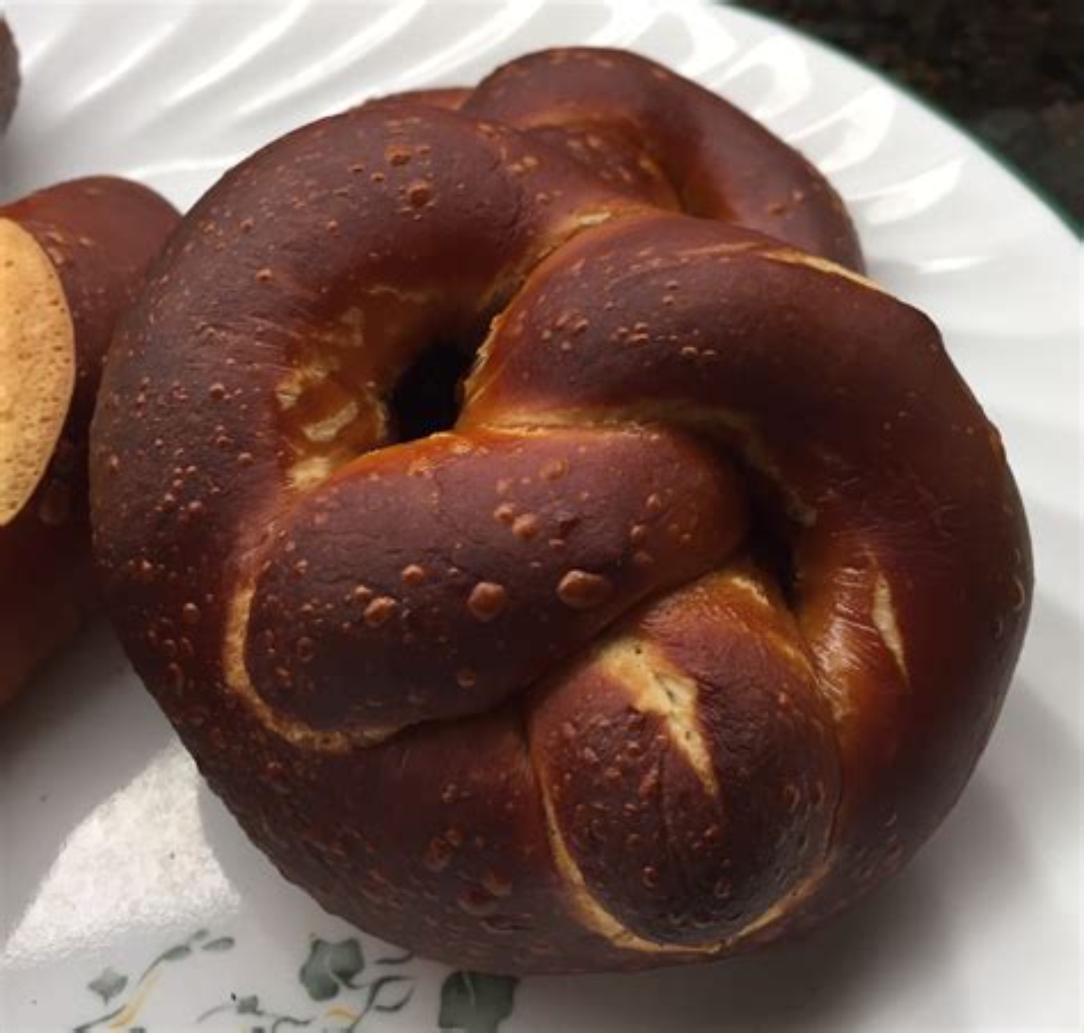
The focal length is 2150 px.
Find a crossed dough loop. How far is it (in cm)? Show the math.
Position in the image: (554, 538)
Opposite edges: (163, 257), (945, 812)
Size in pixels = sqrt((945 - 163)^2 + (812 - 257)^2) = 959 px
True size: about 10.0 cm
Distance from the camera = focal length * true size / size in pixels = 2150 * 10.0 / 959 = 22.4 cm
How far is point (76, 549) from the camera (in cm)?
26.9
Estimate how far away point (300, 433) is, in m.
0.229
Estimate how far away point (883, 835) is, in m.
0.228
